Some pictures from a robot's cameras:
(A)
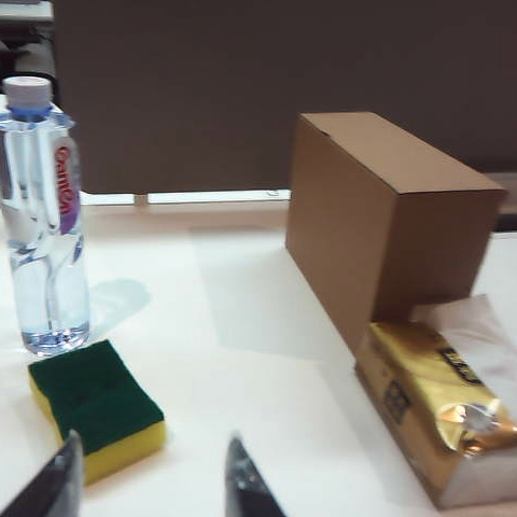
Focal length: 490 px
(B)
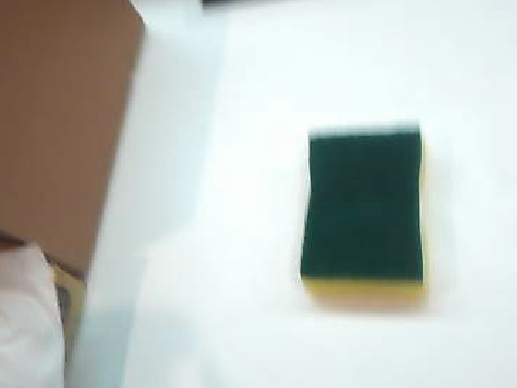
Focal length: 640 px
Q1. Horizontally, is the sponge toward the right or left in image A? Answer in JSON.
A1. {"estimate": "left"}

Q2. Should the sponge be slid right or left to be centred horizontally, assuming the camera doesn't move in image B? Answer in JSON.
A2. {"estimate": "left"}

